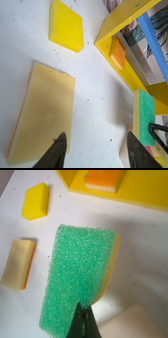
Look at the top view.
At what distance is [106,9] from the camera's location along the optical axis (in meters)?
0.442

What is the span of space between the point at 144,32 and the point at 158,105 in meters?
0.459

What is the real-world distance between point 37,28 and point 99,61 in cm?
17.4

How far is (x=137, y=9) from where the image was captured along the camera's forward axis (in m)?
0.204

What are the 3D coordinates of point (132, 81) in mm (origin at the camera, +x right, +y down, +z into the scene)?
(221, -9, 405)

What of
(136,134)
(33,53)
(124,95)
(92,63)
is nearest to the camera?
(33,53)

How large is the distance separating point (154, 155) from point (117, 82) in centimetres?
30.6

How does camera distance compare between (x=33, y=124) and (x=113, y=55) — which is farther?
(x=113, y=55)

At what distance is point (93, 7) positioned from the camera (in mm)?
355

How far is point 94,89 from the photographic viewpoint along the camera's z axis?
24.5cm

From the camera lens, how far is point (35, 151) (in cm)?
12.1

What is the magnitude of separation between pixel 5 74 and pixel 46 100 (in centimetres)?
6.2

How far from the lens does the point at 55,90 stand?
0.511 ft

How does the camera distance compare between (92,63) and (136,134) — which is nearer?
(136,134)

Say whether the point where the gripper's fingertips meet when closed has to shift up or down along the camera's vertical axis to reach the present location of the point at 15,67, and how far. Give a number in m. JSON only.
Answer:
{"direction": "up", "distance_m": 0.072}

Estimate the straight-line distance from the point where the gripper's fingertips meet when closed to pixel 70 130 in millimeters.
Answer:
74

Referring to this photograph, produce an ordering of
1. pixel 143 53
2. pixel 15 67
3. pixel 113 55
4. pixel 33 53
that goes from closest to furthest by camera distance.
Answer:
pixel 15 67, pixel 33 53, pixel 113 55, pixel 143 53

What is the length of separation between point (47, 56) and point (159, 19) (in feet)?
1.921

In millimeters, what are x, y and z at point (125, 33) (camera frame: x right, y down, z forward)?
(252, -282, 536)

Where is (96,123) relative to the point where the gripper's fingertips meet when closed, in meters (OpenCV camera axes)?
(0.019, 0.037, 0.128)

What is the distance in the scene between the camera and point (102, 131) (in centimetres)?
22.7

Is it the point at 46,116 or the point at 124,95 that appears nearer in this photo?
the point at 46,116

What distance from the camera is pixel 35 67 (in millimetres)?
146

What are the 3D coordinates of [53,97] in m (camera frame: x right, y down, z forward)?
(-0.046, 0.019, 0.151)

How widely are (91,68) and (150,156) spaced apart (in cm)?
21.9

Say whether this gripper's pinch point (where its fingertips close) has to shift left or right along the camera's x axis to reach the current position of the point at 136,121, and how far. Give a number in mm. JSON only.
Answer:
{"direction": "right", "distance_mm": 106}

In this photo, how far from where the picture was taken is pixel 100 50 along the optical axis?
30.3 centimetres
